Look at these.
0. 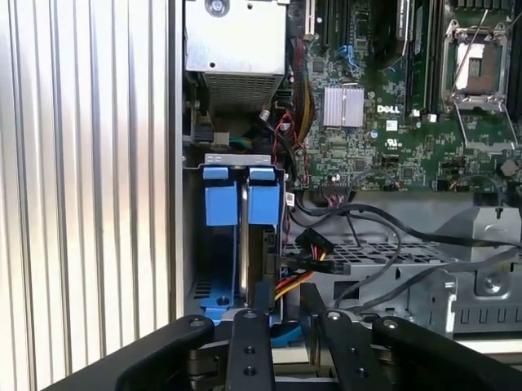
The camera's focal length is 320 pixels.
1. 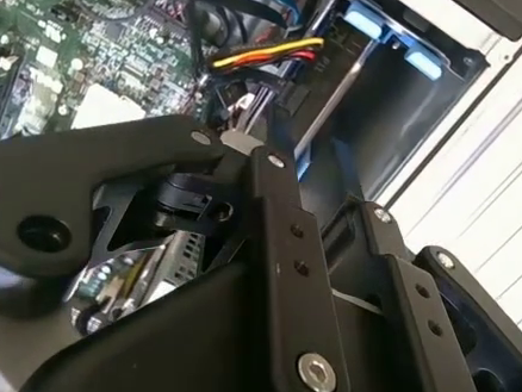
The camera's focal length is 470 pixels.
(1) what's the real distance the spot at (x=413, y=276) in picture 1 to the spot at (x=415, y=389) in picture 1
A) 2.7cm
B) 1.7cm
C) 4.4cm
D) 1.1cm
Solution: A) 2.7cm
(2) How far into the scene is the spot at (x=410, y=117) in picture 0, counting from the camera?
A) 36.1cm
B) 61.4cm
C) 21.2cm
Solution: A) 36.1cm
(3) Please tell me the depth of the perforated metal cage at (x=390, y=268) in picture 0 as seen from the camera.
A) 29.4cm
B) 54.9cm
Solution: A) 29.4cm
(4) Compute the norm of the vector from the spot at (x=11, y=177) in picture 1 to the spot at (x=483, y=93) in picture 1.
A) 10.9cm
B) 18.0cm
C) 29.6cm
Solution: B) 18.0cm
